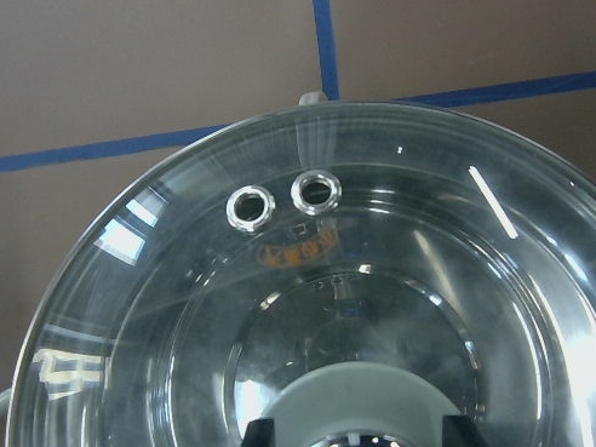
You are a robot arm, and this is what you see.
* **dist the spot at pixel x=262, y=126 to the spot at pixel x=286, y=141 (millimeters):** 11
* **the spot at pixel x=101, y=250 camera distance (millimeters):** 206
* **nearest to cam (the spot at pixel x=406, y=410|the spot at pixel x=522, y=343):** spot at pixel x=406, y=410
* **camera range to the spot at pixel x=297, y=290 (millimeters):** 246
